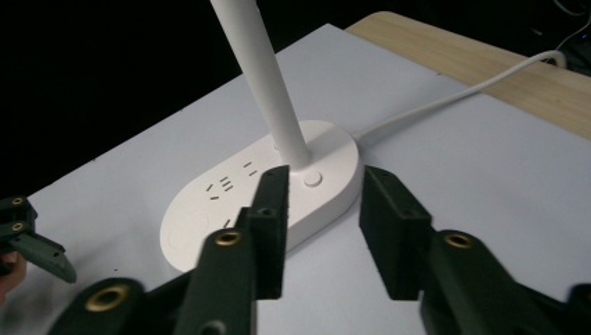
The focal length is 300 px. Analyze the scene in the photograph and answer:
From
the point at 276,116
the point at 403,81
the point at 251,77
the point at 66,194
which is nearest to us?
the point at 251,77

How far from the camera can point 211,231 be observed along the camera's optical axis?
0.777 feet

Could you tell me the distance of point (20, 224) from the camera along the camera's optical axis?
204 mm

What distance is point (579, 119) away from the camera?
0.868ft

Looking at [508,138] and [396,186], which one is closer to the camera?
[396,186]

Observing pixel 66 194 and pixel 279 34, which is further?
pixel 279 34

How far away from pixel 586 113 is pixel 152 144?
455 mm

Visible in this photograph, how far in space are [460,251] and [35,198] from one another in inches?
18.80

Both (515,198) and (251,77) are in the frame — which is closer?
(251,77)

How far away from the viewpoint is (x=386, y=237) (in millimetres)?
81

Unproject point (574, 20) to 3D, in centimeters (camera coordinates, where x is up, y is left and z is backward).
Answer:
(56.5, -107.6, -116.2)

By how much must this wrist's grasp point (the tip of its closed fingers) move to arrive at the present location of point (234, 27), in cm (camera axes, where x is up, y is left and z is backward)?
(8.0, 4.1, -4.7)

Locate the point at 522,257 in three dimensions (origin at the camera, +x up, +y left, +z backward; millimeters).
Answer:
(-59, -147, -195)

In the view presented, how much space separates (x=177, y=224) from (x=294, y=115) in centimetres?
13.2

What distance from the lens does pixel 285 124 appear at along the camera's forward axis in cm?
21.4

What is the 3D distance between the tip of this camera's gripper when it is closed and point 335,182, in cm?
12.5

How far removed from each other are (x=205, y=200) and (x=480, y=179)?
22.3cm

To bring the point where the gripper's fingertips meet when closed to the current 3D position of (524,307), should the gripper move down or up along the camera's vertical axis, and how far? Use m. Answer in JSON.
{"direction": "down", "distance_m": 0.016}

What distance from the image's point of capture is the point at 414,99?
0.31m

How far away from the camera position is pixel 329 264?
0.23 meters

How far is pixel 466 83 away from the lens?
335 mm

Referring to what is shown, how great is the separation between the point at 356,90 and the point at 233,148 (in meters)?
0.15

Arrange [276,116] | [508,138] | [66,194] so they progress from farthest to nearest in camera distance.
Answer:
1. [66,194]
2. [508,138]
3. [276,116]

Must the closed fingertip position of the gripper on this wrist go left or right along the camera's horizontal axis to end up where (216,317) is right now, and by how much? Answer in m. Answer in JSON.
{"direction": "left", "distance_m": 0.021}

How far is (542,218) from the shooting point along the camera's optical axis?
20.6 centimetres

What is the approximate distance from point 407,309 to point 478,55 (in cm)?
31.9

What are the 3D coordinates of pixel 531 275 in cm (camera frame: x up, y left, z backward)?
(-6.7, -14.7, -18.7)
